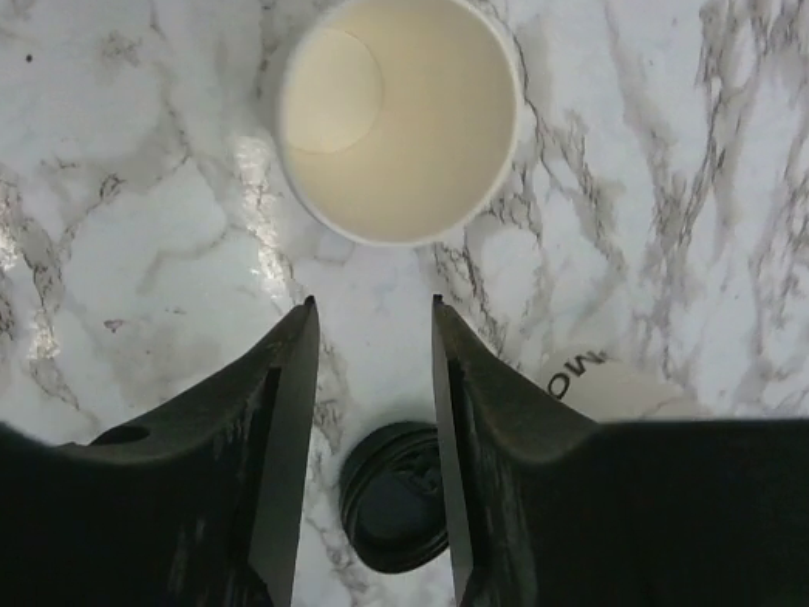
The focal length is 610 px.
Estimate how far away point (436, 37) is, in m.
0.235
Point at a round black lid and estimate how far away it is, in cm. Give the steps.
Position in the image: (398, 496)
Edge pixels: (383, 426), (398, 572)
Apparent size = sqrt((398 - 383)**2 + (572 - 426)**2) = 147 px
Physical size ~ 9.2 cm
Distance from the camera = focal length * physical size / apparent size = 610 * 9.2 / 147 = 38.2 cm
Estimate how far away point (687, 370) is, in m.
0.480
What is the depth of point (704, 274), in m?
0.451
